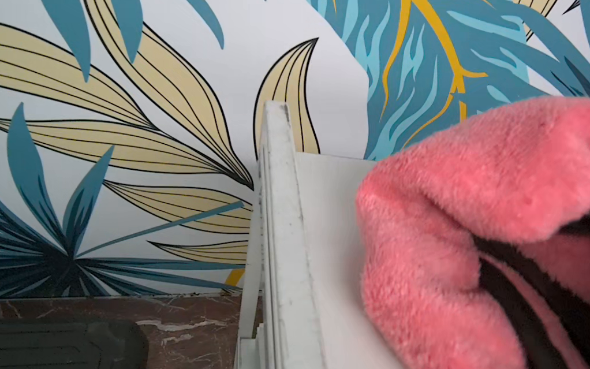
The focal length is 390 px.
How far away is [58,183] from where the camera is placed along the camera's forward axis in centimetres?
44.5

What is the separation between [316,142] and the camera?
47.7 centimetres

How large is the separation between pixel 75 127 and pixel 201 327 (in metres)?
0.267

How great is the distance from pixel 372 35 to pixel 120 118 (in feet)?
0.890

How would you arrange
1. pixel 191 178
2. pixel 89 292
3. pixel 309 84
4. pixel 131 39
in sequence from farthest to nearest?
pixel 89 292 > pixel 191 178 > pixel 309 84 > pixel 131 39

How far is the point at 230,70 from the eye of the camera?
16.27 inches

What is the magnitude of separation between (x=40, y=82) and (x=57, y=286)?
0.262 metres

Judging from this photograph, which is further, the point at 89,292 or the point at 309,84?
the point at 89,292

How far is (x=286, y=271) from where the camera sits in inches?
4.61

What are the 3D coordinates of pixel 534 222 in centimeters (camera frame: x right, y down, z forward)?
(7.3, 1.1, 11.3)

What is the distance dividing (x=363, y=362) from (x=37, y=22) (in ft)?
1.262

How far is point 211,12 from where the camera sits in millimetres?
384

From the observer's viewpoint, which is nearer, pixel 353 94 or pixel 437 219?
pixel 437 219

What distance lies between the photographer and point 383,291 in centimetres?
13.4

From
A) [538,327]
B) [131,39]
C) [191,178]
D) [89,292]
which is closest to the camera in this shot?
[538,327]

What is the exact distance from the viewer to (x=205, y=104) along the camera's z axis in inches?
16.84

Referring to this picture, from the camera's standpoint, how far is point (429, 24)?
0.423 metres

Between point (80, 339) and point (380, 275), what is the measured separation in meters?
0.373

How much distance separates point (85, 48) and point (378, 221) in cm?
34.5

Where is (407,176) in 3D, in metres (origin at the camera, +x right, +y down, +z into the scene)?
(0.042, -0.002, 0.143)

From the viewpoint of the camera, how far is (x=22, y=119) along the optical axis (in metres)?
0.404

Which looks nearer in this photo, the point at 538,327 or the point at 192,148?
the point at 538,327

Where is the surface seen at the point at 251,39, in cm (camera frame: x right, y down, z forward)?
(-4.0, -12.9, 40.2)
